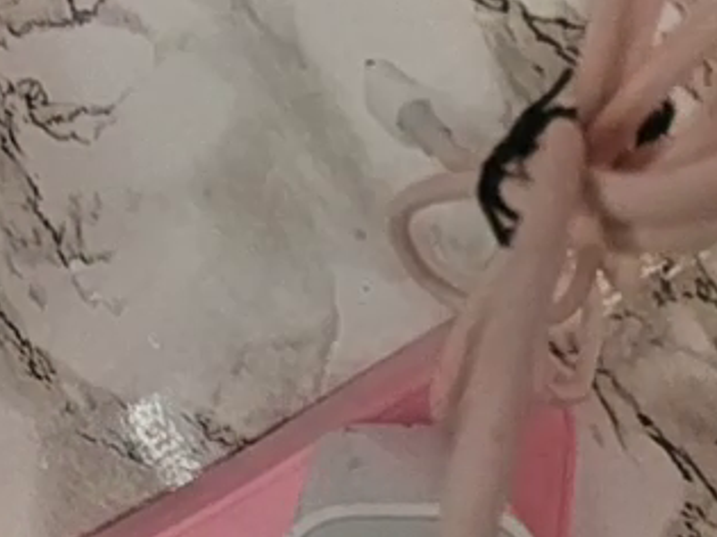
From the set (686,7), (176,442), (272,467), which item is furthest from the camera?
(176,442)

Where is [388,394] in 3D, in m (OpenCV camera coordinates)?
(0.004, 0.019, 0.120)

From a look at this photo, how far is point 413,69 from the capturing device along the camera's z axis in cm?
15.0

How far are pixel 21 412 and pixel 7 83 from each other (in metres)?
0.077

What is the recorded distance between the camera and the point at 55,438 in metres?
0.167

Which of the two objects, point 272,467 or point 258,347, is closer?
point 272,467

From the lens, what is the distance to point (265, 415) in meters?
0.156

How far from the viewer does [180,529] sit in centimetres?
11.6

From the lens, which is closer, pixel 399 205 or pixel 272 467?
pixel 272 467

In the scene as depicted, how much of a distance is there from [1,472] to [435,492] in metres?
0.132

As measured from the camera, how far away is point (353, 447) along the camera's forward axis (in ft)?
0.327

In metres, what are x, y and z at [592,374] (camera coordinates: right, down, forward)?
(0.044, 0.020, 0.143)

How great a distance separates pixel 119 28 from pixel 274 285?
0.068 metres

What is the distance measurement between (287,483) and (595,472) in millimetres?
62

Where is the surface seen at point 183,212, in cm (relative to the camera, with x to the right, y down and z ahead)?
(-3.6, -1.1, 16.0)

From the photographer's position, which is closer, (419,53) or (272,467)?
(272,467)

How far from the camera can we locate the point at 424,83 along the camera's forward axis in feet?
0.491

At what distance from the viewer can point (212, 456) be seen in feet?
0.520

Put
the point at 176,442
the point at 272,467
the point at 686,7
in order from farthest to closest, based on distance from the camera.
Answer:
1. the point at 176,442
2. the point at 686,7
3. the point at 272,467

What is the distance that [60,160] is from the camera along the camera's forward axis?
0.546 feet

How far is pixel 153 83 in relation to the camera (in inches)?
6.37

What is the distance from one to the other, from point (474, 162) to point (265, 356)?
56 millimetres

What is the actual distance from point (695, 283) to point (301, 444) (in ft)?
0.258
